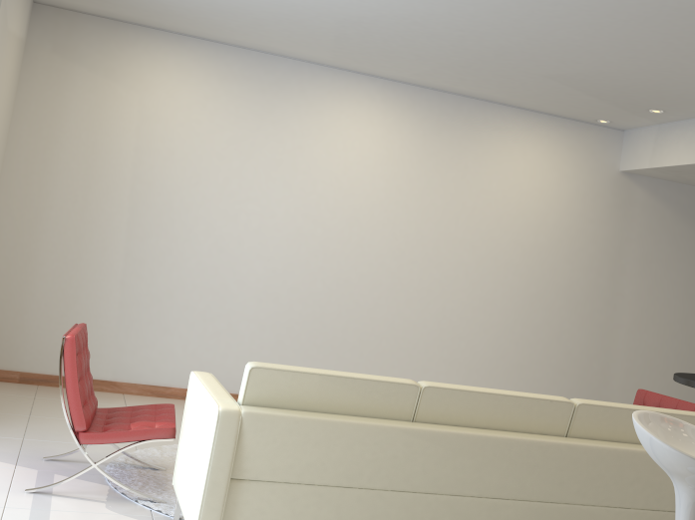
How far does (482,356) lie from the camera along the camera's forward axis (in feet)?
28.6

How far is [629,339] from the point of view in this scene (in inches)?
361

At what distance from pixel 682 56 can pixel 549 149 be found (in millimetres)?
2758

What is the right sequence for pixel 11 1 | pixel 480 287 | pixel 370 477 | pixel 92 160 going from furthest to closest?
1. pixel 480 287
2. pixel 92 160
3. pixel 11 1
4. pixel 370 477

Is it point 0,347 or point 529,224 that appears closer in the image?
point 0,347

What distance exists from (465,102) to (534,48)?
6.81 feet

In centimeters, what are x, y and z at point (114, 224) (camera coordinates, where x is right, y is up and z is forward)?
(-202, 31, 766)

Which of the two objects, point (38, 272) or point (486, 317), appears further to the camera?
point (486, 317)

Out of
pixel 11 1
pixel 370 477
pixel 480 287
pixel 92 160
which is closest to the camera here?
pixel 370 477

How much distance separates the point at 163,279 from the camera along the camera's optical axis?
780cm

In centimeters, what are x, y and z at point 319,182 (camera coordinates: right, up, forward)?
(-26, 72, 817)

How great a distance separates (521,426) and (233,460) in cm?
135

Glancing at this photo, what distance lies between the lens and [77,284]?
7594 millimetres

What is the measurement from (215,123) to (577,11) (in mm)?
3580

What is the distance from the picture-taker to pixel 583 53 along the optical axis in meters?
6.42

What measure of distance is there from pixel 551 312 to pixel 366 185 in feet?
7.61

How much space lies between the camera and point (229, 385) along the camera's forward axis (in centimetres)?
800

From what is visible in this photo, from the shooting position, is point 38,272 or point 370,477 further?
point 38,272

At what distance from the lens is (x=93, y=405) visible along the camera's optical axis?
5.00m

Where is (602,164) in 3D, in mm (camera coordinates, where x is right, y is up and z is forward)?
(2631, 980, 9018)

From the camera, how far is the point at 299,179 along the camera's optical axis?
811 centimetres

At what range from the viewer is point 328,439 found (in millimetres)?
3806

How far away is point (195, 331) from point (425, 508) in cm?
427
